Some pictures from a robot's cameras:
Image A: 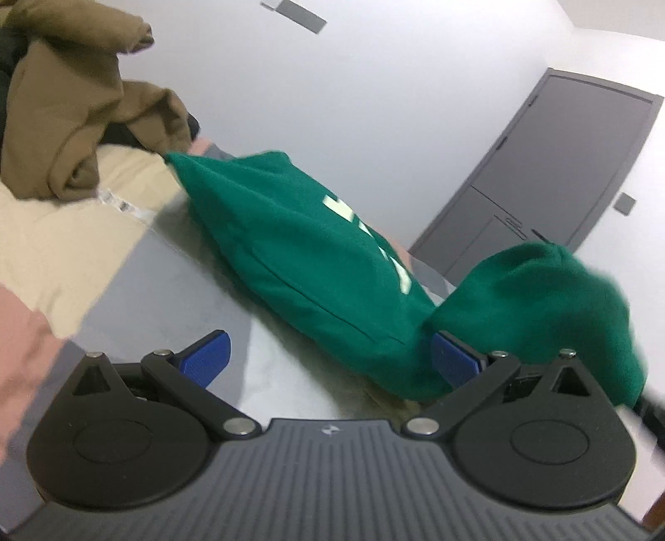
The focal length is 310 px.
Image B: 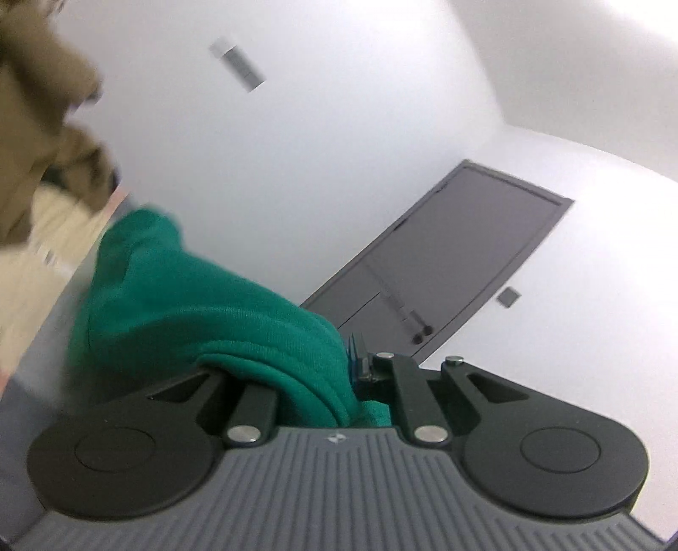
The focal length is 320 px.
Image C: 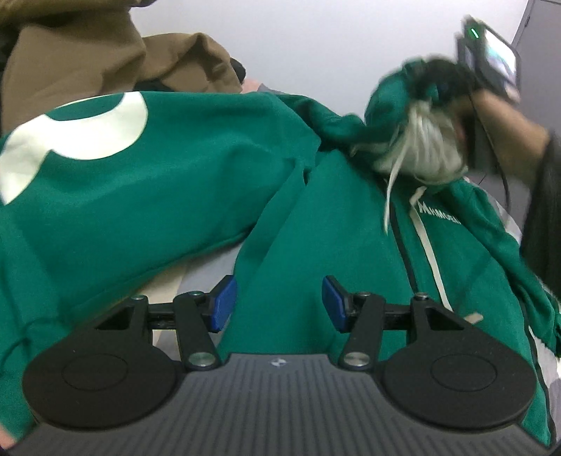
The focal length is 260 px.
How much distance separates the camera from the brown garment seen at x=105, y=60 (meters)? approximately 0.2 metres
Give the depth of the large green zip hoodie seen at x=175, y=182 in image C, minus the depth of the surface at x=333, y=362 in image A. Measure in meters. -0.2 metres
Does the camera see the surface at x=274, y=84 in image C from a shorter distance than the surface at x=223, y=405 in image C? no
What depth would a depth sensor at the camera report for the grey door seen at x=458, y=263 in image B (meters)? approximately 1.7 metres
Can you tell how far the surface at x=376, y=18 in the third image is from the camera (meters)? approximately 1.0 metres
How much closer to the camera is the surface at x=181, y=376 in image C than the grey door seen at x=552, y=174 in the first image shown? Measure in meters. 1.3 metres
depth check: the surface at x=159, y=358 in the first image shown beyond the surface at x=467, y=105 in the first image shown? no
